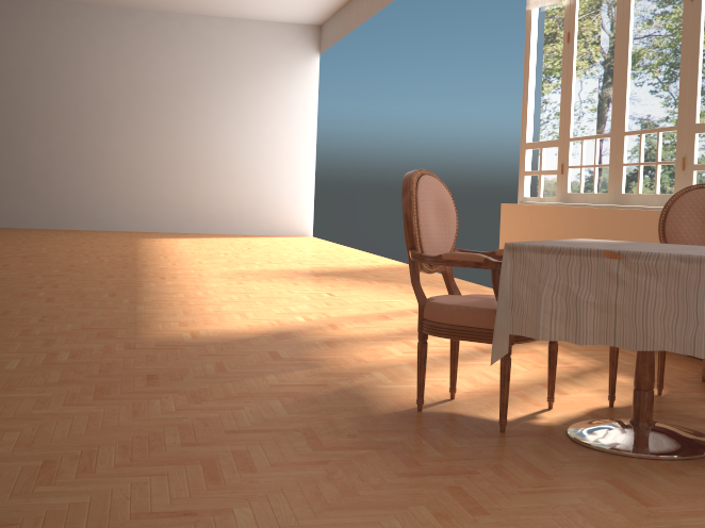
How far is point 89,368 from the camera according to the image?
426 centimetres

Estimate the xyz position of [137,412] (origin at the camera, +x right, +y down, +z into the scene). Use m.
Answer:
(-0.77, 0.53, 3.47)

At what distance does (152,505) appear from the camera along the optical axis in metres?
2.48

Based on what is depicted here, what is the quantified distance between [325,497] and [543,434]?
106 centimetres

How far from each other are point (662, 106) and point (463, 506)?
155 inches

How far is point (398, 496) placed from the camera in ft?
8.52

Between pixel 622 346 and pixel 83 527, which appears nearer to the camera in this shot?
pixel 83 527

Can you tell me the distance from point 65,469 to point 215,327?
2.91 metres

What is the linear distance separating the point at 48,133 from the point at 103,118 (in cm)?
98

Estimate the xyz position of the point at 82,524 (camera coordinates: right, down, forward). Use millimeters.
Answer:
(-644, 622, 2326)

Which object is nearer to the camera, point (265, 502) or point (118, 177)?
point (265, 502)

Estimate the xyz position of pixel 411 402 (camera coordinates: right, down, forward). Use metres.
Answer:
(0.24, 0.55, 3.77)

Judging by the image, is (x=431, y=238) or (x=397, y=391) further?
(x=397, y=391)

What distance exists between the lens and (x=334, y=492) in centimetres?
262

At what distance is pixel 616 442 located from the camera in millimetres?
3151

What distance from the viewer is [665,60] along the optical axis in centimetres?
572

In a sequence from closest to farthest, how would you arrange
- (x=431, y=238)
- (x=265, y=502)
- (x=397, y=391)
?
1. (x=265, y=502)
2. (x=431, y=238)
3. (x=397, y=391)

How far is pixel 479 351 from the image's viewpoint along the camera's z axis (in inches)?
200

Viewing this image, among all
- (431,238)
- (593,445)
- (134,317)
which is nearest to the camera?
(593,445)

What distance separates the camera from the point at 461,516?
8.03 ft

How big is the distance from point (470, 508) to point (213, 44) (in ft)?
51.8

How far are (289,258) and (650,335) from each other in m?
9.17

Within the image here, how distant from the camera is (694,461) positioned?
303 centimetres
